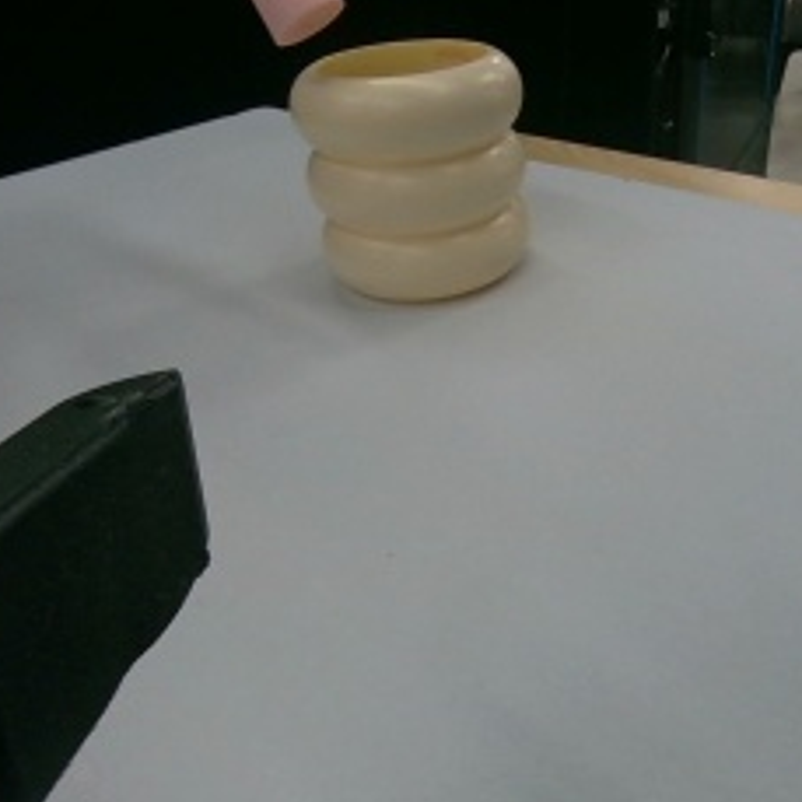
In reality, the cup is 0.095 m wide.
